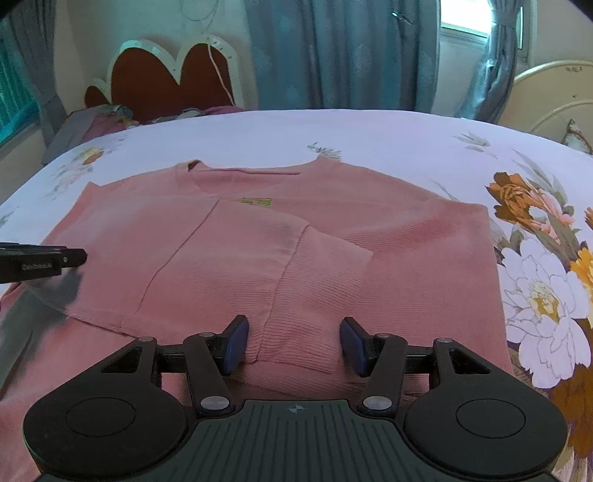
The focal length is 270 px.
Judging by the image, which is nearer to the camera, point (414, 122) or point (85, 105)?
point (414, 122)

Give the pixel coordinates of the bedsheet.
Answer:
(537, 278)

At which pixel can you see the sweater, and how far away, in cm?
[408, 252], 19.8 cm

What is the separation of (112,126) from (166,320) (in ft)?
5.585

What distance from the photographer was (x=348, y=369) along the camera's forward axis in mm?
143

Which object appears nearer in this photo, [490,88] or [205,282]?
[205,282]

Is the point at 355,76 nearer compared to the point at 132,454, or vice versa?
the point at 132,454

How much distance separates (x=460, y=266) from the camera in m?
0.182

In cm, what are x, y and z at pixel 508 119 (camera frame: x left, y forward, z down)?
(-100.7, 88.4, -64.7)

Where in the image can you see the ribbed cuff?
[319,297]

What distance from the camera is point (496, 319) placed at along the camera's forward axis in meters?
0.148

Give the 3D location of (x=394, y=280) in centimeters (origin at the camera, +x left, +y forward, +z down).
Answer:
(-6.9, 18.2, 1.6)

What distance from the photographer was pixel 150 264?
8.46 inches

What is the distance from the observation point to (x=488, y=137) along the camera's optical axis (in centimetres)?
33.6

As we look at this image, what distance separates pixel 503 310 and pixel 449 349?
12.1 cm

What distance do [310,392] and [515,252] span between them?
0.220 metres

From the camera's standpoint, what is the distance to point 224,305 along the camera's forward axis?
173 millimetres

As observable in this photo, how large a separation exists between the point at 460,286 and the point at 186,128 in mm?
544

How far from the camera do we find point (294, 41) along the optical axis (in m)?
0.958

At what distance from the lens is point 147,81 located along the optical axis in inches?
50.37
